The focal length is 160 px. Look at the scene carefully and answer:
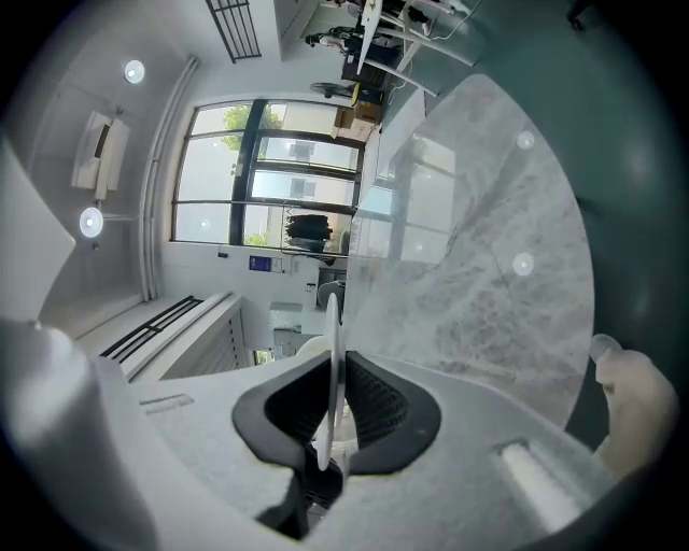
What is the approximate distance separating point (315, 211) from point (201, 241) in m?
2.778

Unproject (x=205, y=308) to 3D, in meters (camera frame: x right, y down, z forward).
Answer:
(-2.247, 0.572, 2.205)

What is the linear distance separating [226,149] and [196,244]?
89.04 inches

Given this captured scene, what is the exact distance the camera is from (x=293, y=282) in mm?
3272

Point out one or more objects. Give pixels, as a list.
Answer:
- plate [334, 345]

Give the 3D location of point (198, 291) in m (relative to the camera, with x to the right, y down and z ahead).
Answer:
(-3.306, 0.403, 3.065)

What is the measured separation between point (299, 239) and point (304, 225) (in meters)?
0.268

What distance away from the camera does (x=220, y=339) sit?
2640mm

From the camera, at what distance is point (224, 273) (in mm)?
3068

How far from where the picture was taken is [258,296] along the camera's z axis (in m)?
3.260

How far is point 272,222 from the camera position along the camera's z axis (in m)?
3.224

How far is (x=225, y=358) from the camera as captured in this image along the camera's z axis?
2783mm

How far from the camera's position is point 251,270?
312.3 cm

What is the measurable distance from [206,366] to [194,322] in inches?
33.79

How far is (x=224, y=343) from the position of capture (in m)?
2.787
